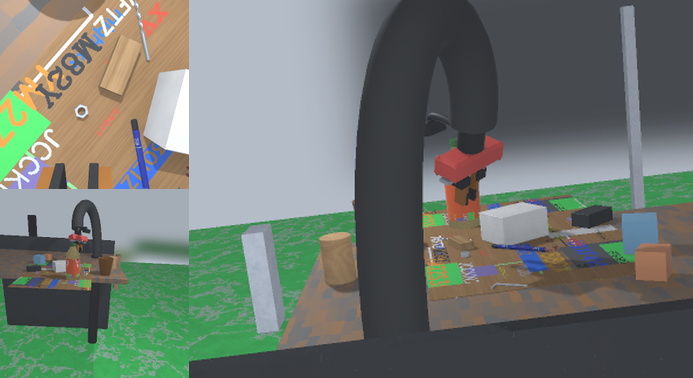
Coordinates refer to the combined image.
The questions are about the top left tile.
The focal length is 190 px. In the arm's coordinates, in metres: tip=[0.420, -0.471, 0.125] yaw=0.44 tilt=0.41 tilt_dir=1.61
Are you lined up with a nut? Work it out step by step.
Nut: pixel (83, 114)
Spot straight below the gripper: (73, 133)
Gap right in the picture ≈ 0.011 m
Gap up in the picture ≈ 0.020 m
Picture right, in the arm's axes = (cos(yaw), sin(yaw)) = (cos(0.44), sin(0.44)) = (0.905, 0.426)
Picture up, in the arm's axes = (-sin(yaw), cos(yaw)) = (-0.426, 0.905)
Move = gap right × picture right + gap up × picture up = 0.011 × (0.905, 0.426) + 0.020 × (-0.426, 0.905) = (0.001, 0.023) m
New position = tip + move = (0.420, -0.471) + (0.001, 0.023) = (0.421, -0.448) m
Distance to move = √(0.001² + 0.023²) = 0.023 m
Lined up (within 0.02 m)? 0.023 ≥ 0.02, so no
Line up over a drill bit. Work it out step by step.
Drill bit: pixel (142, 31)
Spot straight below the gripper: (73, 133)
Gap right in the picture ≈ 0.077 m
Gap up in the picture ≈ 0.109 m
Picture right, in the arm's axes = (cos(yaw), sin(yaw)) = (cos(0.44), sin(0.44)) = (0.905, 0.426)
Picture up, in the arm's axes = (-sin(yaw), cos(yaw)) = (-0.426, 0.905)
Move = gap right × picture right + gap up × picture up = 0.077 × (0.905, 0.426) + 0.109 × (-0.426, 0.905) = (0.023, 0.131) m
New position = tip + move = (0.420, -0.471) + (0.023, 0.131) = (0.443, -0.340) m
Distance to move = √(0.023² + 0.131²) = 0.133 m
Lined up before the move (within 0.02 m)? 0.133 ≥ 0.02, so no
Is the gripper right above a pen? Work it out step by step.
Pen: pixel (141, 164)
Spot straight below the gripper: (73, 133)
Gap right in the picture ≈ 0.074 m
Gap up in the picture ≈ -0.037 m
Picture right, in the arm's axes = (cos(yaw), sin(yaw)) = (cos(0.44), sin(0.44)) = (0.905, 0.426)
Picture up, in the arm's axes = (-sin(yaw), cos(yaw)) = (-0.426, 0.905)
Move = gap right × picture right + gap up × picture up = 0.074 × (0.905, 0.426) + (-0.037) × (-0.426, 0.905) = (0.083, -0.002) m
New position = tip + move = (0.420, -0.471) + (0.083, -0.002) = (0.503, -0.473) m
Distance to move = √(0.083² + (-0.002)²) = 0.083 m
Lined up (within 0.02 m)? 0.083 ≥ 0.02, so no
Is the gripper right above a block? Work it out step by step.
Block: pixel (120, 65)
Spot straight below the gripper: (73, 133)
Gap right in the picture ≈ 0.049 m
Gap up in the picture ≈ 0.072 m
Picture right, in the arm's axes = (cos(yaw), sin(yaw)) = (cos(0.44), sin(0.44)) = (0.905, 0.426)
Picture up, in the arm's axes = (-sin(yaw), cos(yaw)) = (-0.426, 0.905)
Move = gap right × picture right + gap up × picture up = 0.049 × (0.905, 0.426) + 0.072 × (-0.426, 0.905) = (0.014, 0.086) m
New position = tip + move = (0.420, -0.471) + (0.014, 0.086) = (0.434, -0.385) m
Distance to move = √(0.014² + 0.086²) = 0.087 m
Lined up (within 0.02 m)? 0.087 ≥ 0.02, so no
